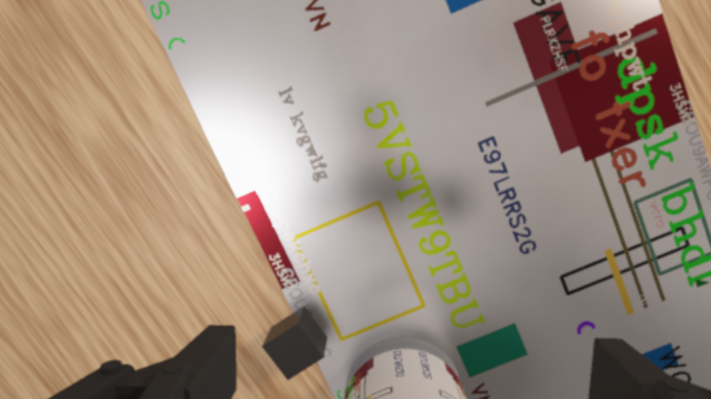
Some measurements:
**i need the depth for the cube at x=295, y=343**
around 24.9 centimetres

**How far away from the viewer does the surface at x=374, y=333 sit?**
around 27.3 centimetres

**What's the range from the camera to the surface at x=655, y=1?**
around 23.6 centimetres

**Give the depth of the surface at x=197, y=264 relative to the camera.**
around 26.9 centimetres

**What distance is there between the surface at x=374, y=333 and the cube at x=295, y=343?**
around 4.9 centimetres

